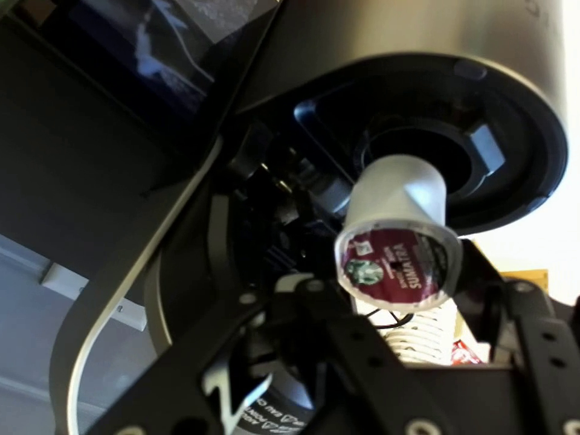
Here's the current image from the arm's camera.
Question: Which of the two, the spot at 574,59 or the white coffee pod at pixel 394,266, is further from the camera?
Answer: spot at 574,59

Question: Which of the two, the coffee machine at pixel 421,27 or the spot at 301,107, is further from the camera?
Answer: spot at 301,107

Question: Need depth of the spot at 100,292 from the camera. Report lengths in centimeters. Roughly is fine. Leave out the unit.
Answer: 17

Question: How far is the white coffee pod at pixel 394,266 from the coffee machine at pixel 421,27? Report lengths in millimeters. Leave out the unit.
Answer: 85

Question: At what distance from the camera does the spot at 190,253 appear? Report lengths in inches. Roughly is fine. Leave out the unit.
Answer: 7

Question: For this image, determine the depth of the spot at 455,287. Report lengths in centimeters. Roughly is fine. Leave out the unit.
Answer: 16

